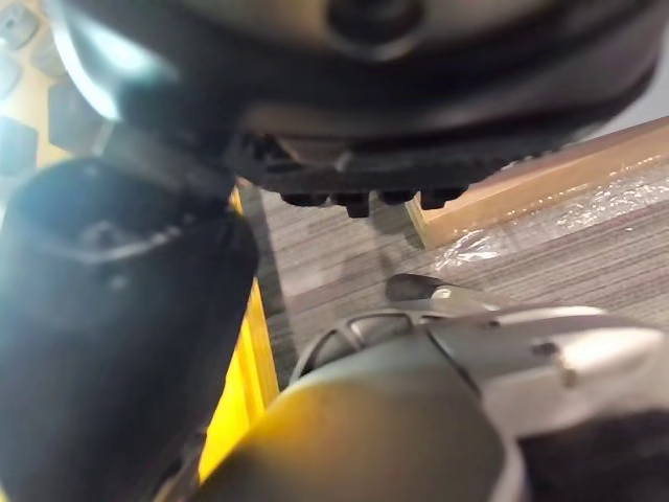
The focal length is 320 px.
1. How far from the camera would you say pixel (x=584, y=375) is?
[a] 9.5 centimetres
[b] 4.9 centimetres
[a]
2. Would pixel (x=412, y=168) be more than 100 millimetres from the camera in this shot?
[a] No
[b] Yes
[a]
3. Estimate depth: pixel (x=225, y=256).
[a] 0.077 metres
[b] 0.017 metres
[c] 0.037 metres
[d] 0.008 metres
[a]
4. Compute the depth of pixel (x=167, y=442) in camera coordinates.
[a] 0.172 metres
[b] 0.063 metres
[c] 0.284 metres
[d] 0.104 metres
[b]
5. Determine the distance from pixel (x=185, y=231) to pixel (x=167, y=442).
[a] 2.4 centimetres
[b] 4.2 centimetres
[b]
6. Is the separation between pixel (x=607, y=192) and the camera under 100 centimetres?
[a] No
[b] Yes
[b]
